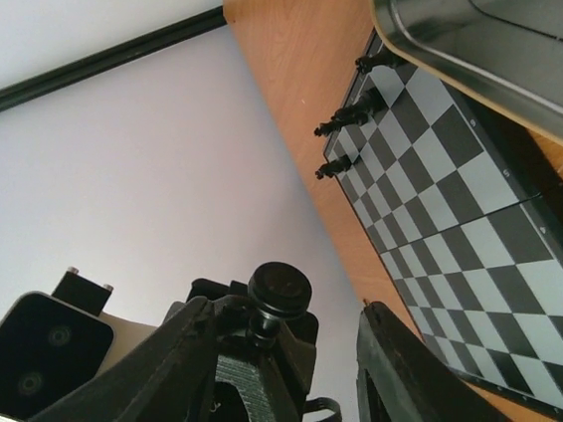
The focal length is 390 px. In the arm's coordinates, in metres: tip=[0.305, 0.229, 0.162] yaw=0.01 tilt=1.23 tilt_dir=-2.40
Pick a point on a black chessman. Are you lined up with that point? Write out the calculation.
Black chessman: pixel (340, 165)
Where the gripper would land if lowered straight down: (292, 313)
Gap right in the picture ≈ -0.134 m (as if seen from straight overhead; perspective puts the point's pixel right of the landing spot)
Gap up in the picture ≈ -0.276 m (as if seen from straight overhead; perspective puts the point's pixel above the landing spot)
Picture right, in the arm's axes = (cos(yaw), sin(yaw)) = (cos(0.01), sin(0.01)) = (1.000, 0.010)
Picture up, in the arm's axes = (-sin(yaw), cos(yaw)) = (-0.010, 1.000)
Move = gap right × picture right + gap up × picture up = -0.134 × (1.000, 0.010) + (-0.276) × (-0.010, 1.000) = (-0.131, -0.277) m
Goal = tip + move = (0.305, 0.229) + (-0.131, -0.277) = (0.174, -0.048) m
Distance to move = √((-0.131)² + (-0.277)²) = 0.306 m
Lined up (within 0.02 m)? 0.306 ≥ 0.02, so no
